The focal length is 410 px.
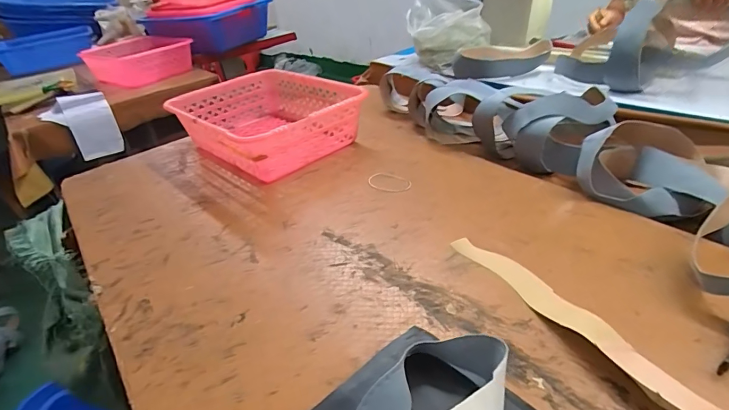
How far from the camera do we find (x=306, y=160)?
2.861ft

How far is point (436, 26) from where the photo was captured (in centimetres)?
107.5

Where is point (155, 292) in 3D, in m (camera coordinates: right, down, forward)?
(-0.300, 0.126, 0.588)

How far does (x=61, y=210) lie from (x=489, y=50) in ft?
3.434

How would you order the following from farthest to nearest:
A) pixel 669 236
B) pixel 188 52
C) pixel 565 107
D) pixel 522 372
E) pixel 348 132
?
pixel 188 52 → pixel 348 132 → pixel 565 107 → pixel 669 236 → pixel 522 372

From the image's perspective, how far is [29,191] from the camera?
1.273 m

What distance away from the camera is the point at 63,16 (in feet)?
6.341

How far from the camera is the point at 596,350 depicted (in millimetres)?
432

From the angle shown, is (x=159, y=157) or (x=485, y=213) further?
(x=159, y=157)

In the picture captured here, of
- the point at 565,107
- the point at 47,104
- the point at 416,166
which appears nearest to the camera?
the point at 565,107

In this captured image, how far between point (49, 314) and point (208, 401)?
2.017 feet

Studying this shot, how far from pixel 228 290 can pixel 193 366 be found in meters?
0.121

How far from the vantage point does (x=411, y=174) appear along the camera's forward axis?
0.790 m

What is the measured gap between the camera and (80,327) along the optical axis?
2.161 feet

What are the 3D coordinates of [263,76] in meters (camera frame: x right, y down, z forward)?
(-0.266, -0.339, 1.081)

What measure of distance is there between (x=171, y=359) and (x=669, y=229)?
2.223 ft

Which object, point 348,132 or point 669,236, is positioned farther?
point 348,132

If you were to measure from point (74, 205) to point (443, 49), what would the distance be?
36.82 inches

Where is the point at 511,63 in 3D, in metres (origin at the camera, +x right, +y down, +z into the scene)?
(0.364, -0.349, 1.015)

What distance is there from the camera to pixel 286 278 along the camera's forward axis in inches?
23.08

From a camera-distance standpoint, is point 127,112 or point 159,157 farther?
point 127,112

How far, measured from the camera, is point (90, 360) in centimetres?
65.5

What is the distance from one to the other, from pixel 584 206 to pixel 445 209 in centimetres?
21.7
